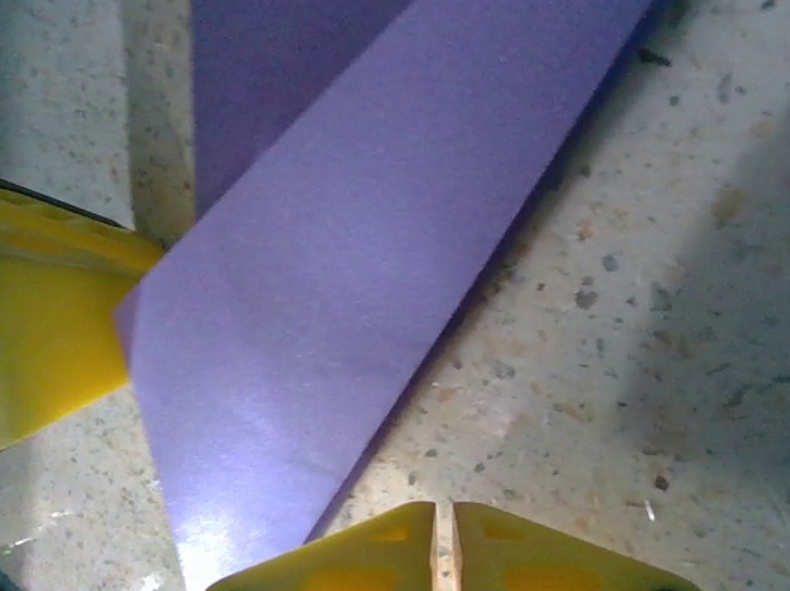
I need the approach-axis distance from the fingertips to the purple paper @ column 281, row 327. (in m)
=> 0.022 m.
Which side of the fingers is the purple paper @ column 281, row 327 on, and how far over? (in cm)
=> Left by 2.8 cm.
